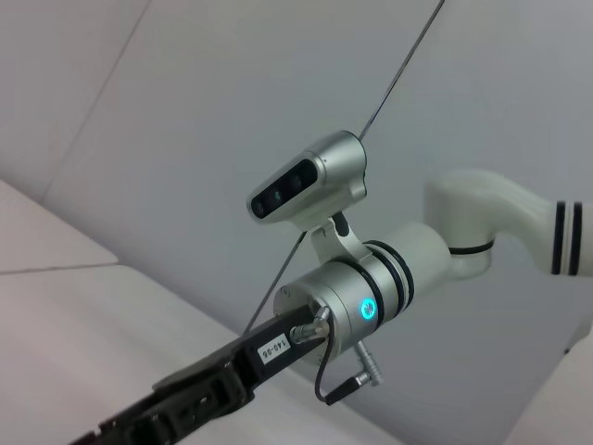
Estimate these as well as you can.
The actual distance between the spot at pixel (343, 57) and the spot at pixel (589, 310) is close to 0.480 m.
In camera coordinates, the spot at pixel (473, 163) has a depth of 0.774 m.
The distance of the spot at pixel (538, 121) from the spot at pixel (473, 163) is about 0.097 m.
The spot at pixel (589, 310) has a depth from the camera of 0.759 m.
